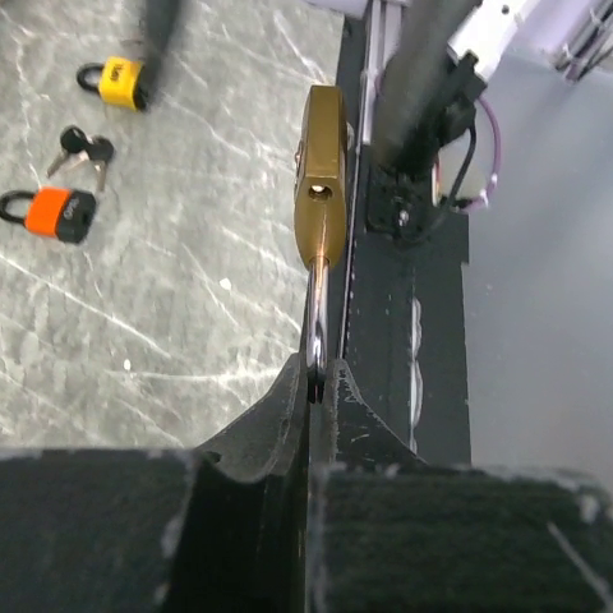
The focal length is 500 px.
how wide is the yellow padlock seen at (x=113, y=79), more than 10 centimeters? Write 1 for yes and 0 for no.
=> 0
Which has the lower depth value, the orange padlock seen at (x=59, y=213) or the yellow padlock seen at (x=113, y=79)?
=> the orange padlock
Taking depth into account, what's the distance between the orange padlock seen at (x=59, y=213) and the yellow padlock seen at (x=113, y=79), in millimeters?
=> 160 millimeters or so.
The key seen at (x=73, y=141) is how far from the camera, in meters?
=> Maybe 0.453 meters.
